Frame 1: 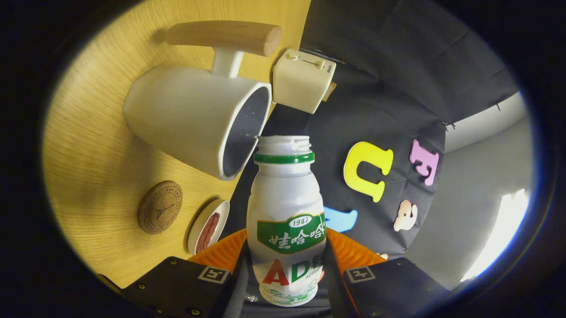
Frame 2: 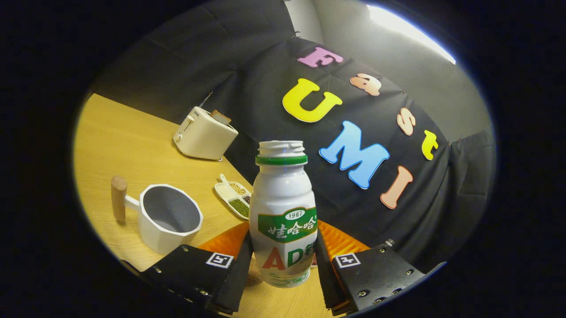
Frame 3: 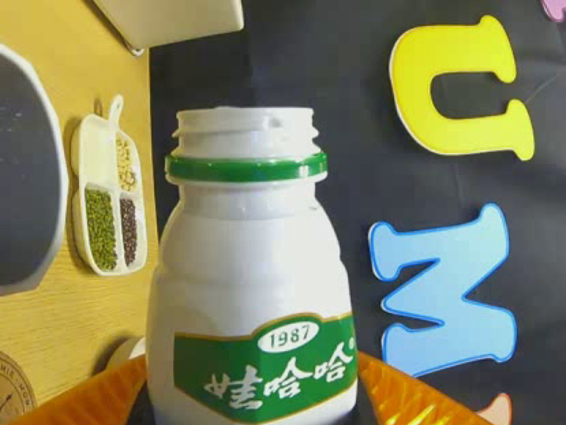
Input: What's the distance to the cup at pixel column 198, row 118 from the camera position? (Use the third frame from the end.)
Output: That's 6.4 cm.
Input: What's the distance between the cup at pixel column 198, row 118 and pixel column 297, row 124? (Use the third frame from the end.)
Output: 67.3 cm
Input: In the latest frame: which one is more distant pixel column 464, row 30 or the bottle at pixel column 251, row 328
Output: Pixel column 464, row 30, by depth.
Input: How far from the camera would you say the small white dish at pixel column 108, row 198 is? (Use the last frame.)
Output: About 33.9 cm.
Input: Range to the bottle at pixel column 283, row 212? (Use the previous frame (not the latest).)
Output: That's 8.8 cm.
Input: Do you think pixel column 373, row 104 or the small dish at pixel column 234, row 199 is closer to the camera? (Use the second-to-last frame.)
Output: The small dish at pixel column 234, row 199 is nearer.
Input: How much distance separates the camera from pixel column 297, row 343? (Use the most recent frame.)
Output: Roughly 9.4 cm from the viewpoint.
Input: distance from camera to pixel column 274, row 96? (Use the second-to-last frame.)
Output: I'd say 71.0 cm.
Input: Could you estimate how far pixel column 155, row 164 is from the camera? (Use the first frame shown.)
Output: Roughly 12.8 cm.
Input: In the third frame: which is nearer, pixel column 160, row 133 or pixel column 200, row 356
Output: Pixel column 200, row 356 is the nearer one.
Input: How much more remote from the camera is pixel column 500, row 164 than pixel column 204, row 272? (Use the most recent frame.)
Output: Approximately 60.3 cm.
